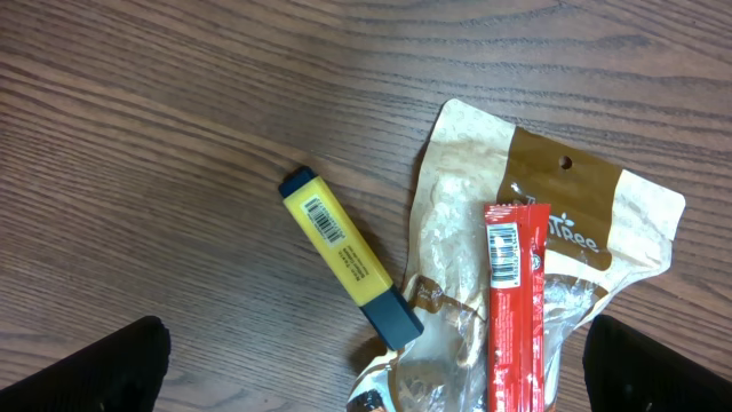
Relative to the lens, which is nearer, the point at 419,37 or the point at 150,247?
the point at 419,37

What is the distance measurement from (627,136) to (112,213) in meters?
0.308

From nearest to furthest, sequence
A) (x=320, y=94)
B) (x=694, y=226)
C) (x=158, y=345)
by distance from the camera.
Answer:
1. (x=158, y=345)
2. (x=320, y=94)
3. (x=694, y=226)

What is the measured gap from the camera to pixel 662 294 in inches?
9.32

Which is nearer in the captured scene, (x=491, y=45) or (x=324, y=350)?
(x=491, y=45)

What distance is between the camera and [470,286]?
20.0 centimetres

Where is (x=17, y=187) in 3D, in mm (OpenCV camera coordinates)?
(-204, -12, 214)

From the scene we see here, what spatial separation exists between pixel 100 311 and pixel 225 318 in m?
0.079

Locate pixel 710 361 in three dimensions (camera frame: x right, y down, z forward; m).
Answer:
(0.230, 0.103, 0.247)

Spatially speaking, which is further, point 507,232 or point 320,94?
point 320,94

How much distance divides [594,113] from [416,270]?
5.39 inches

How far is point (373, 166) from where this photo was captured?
0.711 ft

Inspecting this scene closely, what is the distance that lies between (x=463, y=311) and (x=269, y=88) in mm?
163

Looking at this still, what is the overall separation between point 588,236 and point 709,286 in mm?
112

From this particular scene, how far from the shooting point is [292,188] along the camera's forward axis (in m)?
0.207

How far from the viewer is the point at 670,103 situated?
21.3 centimetres

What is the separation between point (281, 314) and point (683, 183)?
25.9 cm

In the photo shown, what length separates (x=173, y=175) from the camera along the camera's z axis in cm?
21.5

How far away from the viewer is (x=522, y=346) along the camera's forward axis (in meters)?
0.193

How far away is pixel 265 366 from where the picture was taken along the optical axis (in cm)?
24.2

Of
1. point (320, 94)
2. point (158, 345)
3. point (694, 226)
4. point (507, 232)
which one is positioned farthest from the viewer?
point (694, 226)

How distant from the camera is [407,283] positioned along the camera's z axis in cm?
22.2

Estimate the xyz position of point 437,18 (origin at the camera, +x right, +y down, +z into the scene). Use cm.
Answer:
(3.8, -10.3, 20.1)
